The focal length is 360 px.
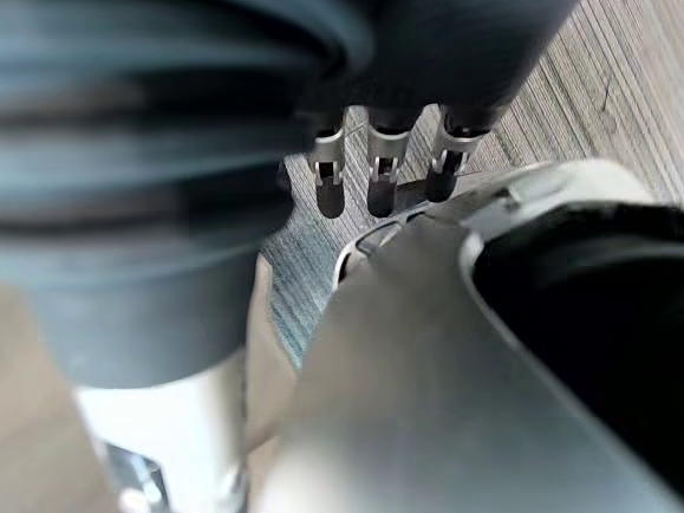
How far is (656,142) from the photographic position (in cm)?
58.6

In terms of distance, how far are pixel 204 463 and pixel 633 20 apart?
0.791 meters

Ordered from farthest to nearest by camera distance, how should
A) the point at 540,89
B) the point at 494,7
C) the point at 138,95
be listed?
the point at 540,89
the point at 494,7
the point at 138,95

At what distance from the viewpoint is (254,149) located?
55 millimetres

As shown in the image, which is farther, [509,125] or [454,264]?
[509,125]

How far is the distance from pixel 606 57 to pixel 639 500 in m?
0.709

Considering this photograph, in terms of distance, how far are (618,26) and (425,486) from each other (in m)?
0.744

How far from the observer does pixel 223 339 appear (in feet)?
0.220

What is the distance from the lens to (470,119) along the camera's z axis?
117mm

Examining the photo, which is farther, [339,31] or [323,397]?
[323,397]

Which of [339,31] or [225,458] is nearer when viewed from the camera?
[339,31]

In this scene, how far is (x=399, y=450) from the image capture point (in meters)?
0.092

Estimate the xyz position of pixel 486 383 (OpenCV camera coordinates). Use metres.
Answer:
(0.035, 0.031, 0.087)

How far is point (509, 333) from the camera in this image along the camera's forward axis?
0.098 m

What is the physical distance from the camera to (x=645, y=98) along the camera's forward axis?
574mm

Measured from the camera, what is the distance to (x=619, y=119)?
0.578 m

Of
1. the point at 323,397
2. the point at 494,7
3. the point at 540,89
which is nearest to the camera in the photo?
the point at 494,7

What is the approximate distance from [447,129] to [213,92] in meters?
0.107

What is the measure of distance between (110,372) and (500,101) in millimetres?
108

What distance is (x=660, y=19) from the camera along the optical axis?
1.824ft

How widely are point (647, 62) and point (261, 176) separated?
76.0cm

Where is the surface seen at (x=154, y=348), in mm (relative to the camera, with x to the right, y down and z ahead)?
(-33, 16, 61)

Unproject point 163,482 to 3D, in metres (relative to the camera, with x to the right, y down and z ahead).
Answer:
(-0.039, 0.049, 0.075)
